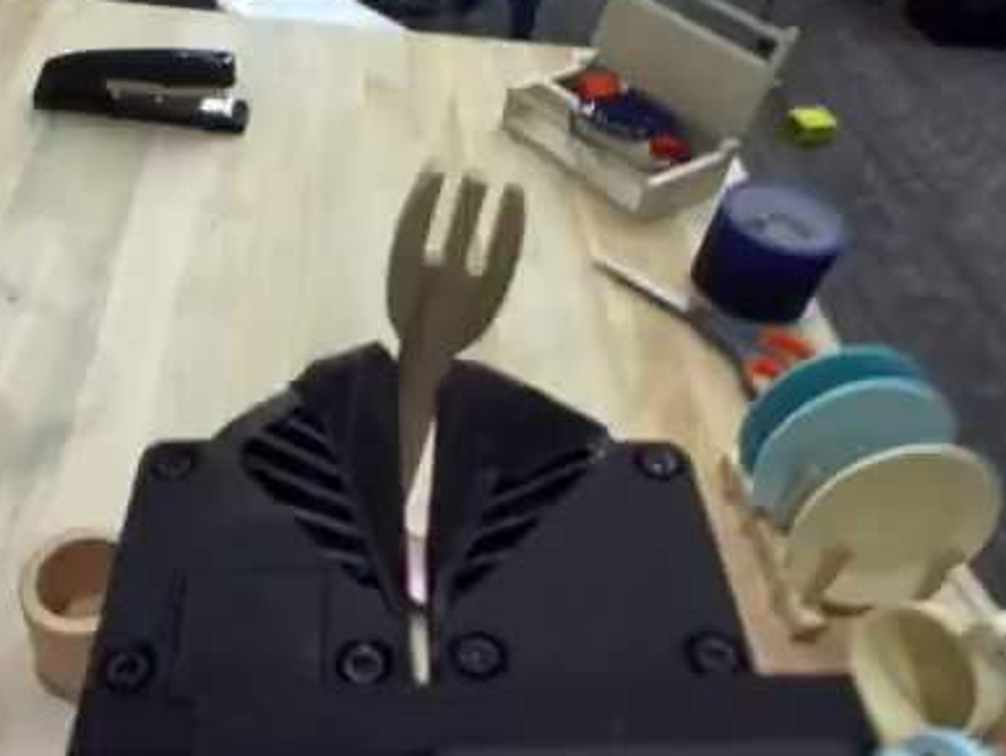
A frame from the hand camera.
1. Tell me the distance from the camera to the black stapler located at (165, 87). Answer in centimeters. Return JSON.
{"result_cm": 80.7}
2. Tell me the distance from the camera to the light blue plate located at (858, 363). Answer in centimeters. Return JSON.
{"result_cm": 52.5}
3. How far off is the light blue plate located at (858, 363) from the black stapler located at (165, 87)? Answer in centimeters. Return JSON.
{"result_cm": 58.0}
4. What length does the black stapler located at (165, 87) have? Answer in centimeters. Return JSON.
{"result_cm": 15.5}
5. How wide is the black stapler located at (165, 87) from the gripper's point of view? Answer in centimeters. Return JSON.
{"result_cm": 5.7}
